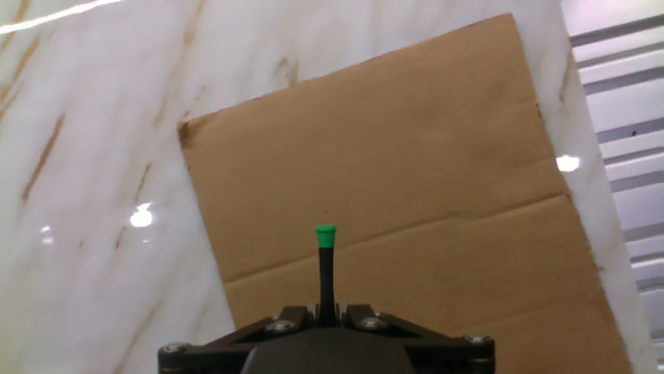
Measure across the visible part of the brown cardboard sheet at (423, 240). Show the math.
True size ≈ 28.6 cm
Endpoints: (231, 306), (568, 192)
Size in the image = √((568 − 231)² + (306 − 192)²) = 356 px
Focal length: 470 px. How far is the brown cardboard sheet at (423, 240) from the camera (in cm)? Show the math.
Distance from the camera = focal length × true size ÷ size in the image = 470 × 28.6 ÷ 356 = 37.8 cm
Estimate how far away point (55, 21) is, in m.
0.42
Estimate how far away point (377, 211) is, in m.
0.38
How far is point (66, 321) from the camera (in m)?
0.42
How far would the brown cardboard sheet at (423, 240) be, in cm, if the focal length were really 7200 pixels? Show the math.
Distance from the camera = focal length × true size ÷ size in the image = 7200 × 28.6 ÷ 356 = 578.4 cm
